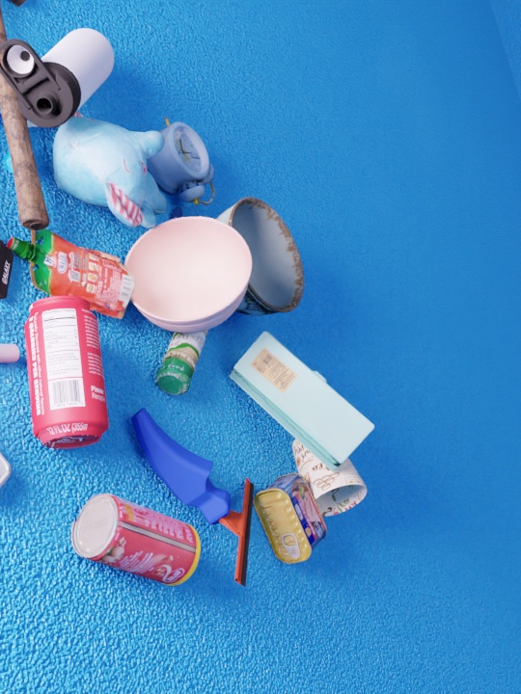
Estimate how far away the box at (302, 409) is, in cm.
113.5
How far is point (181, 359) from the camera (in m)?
1.048
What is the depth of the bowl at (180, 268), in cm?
105.7
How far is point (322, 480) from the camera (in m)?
1.159
